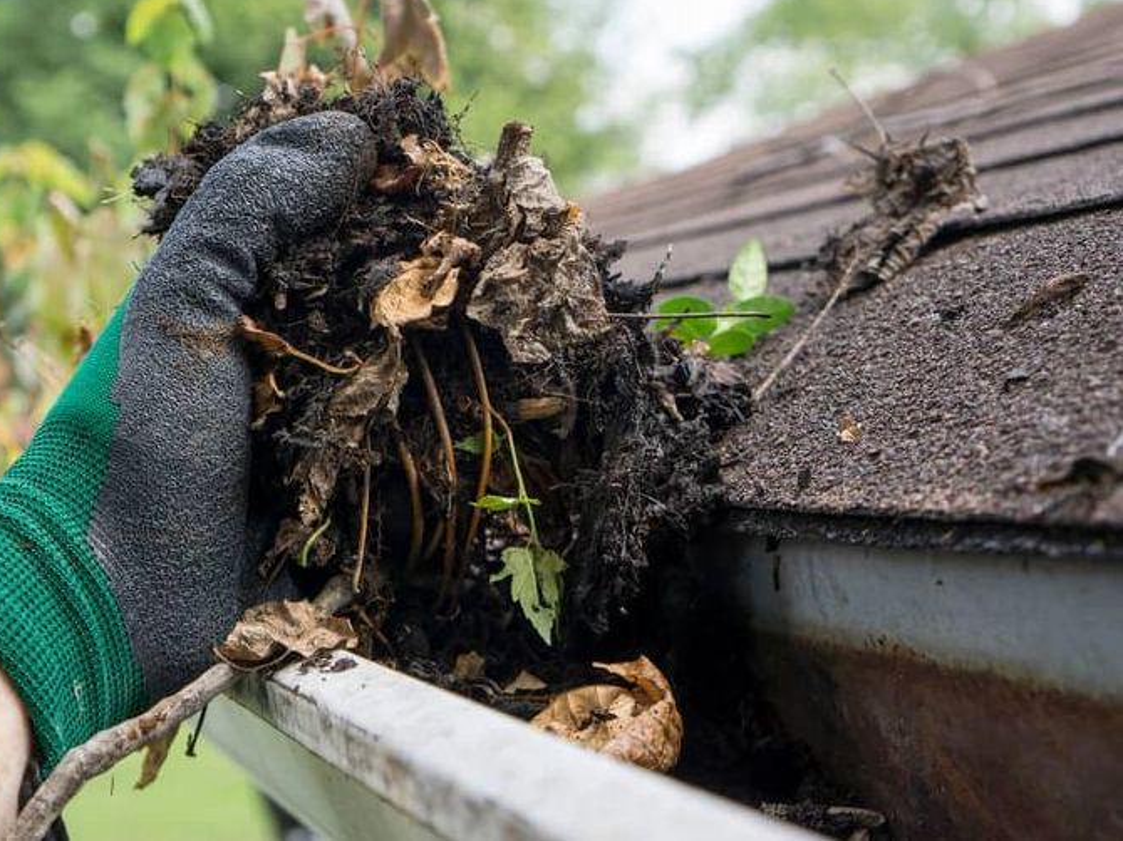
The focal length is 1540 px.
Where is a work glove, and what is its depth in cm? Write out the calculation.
Pixel: (139, 464)
Opposite edges: (39, 766), (326, 113)
Span in the image = √((326 − 39)² + (766 − 113)²) = 713 px
Physical span ≈ 20.0 cm
Distance = focal length × physical span / span in the image = 1540 × 20.0 / 713 = 43.2 cm
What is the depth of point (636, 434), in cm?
43.0
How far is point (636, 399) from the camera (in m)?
0.438
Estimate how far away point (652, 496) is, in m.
0.420
